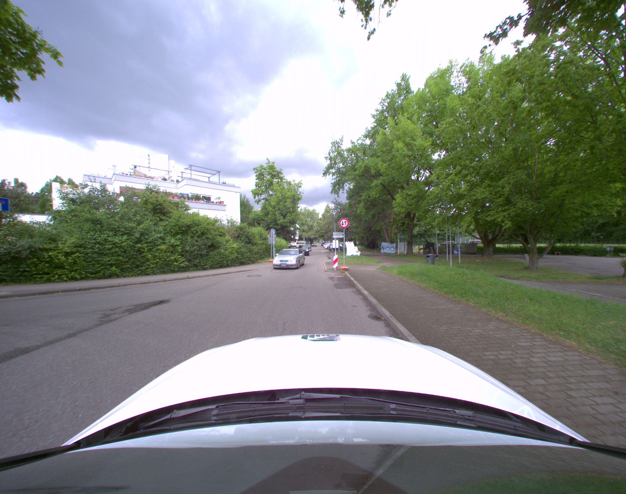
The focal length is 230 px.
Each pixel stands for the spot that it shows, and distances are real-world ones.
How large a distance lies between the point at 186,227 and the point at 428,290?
12606 millimetres

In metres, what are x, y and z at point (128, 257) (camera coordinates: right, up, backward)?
(-8.65, -0.56, -10.74)

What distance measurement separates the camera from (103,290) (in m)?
8.22

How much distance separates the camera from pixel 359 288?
8.01 m

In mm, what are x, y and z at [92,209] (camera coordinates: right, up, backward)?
(-9713, 1525, -10097)

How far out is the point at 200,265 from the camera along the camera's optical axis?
45.0 ft

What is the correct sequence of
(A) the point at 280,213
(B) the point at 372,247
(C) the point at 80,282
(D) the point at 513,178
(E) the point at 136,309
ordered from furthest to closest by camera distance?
(B) the point at 372,247
(A) the point at 280,213
(D) the point at 513,178
(C) the point at 80,282
(E) the point at 136,309

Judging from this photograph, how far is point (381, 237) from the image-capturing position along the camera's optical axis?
44.8 m

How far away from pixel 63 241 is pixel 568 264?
30.1 meters

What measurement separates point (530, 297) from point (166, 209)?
15632 mm

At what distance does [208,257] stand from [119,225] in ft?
15.1

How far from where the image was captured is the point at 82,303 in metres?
6.40

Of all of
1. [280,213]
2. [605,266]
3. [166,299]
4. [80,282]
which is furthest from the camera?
[280,213]

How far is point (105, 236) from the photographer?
32.9 feet

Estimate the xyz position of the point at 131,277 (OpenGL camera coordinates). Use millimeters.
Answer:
(-8494, -1423, -10669)

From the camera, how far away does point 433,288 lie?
6929 millimetres

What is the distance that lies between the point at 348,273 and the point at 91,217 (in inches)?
451

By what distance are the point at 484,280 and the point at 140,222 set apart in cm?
1481

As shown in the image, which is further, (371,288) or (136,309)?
(371,288)

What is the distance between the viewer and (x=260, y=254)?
21.3 meters

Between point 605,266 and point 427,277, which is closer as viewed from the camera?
point 427,277

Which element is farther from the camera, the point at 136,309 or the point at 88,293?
the point at 88,293

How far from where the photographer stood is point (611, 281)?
1039cm
